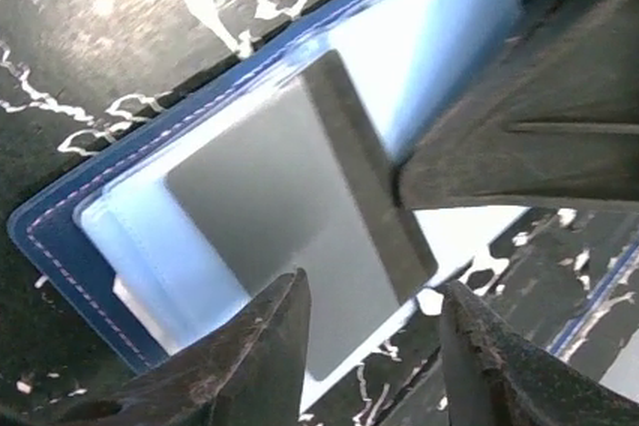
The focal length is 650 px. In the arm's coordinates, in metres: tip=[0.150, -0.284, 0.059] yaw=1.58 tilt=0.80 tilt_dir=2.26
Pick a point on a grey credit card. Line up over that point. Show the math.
Grey credit card: at (282, 186)
Spot straight below the gripper: (292, 236)
Offset right in the image ≈ -0.002 m
Offset up in the image ≈ 0.014 m
Image right, in the arm's axes = (cos(yaw), sin(yaw)) = (cos(1.58), sin(1.58)) = (-0.009, 1.000)
Image up, in the arm's axes = (-sin(yaw), cos(yaw)) = (-1.000, -0.009)
Move = offset right × image right + offset up × image up = -0.002 × (-0.009, 1.000) + 0.014 × (-1.000, -0.009) = (-0.014, -0.002) m
Goal = tip + move = (0.150, -0.284) + (-0.014, -0.002) = (0.136, -0.286) m
Distance to move = √((-0.014)² + (-0.002)²) = 0.014 m
Lined up before moving (within 0.02 m)? 0.014 < 0.02, so yes
